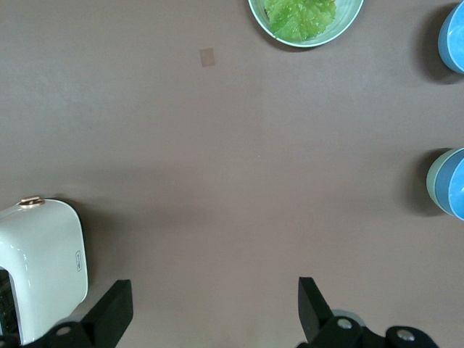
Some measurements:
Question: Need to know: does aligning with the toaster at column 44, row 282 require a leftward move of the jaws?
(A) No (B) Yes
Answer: B

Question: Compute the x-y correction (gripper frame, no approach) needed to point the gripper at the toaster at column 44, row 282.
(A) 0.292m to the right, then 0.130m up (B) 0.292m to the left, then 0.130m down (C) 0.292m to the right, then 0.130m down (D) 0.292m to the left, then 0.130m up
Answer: B

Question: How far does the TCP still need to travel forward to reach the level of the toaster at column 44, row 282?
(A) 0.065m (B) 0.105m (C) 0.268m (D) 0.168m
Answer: C

